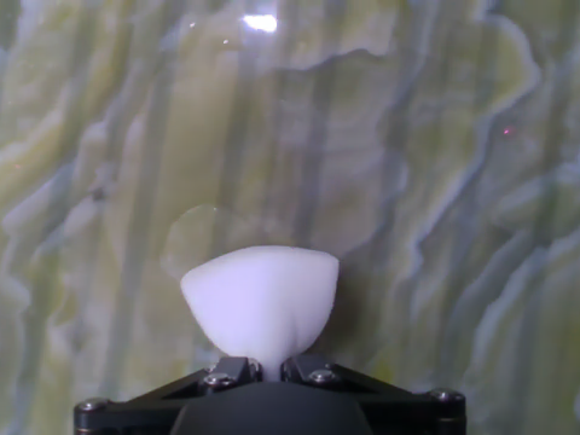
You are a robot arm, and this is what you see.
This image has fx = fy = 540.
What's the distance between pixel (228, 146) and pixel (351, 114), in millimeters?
63
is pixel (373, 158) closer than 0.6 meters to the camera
Yes.
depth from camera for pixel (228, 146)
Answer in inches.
10.6
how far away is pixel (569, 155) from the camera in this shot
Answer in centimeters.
28.1
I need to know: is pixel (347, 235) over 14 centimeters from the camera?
Yes.
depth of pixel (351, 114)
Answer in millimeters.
274
